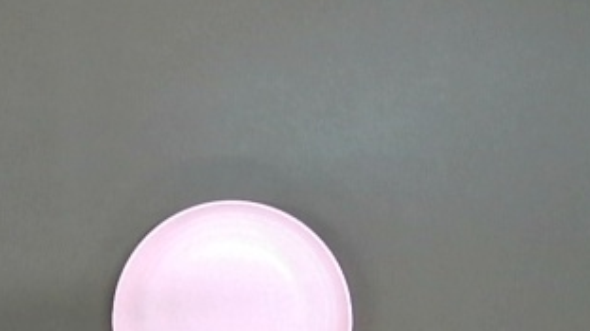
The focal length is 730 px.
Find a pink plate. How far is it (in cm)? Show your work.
Location: (231, 311)
Edge pixels: (114, 320), (350, 320)
Span in pixels = 350 - 114 = 236 px
Real span ≈ 19.4 cm
Distance = focal length × real span / span in pixels = 730 × 19.4 / 236 = 60.0 cm
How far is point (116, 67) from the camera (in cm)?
62.4
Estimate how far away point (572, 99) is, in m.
0.62
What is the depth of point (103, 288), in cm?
62.4
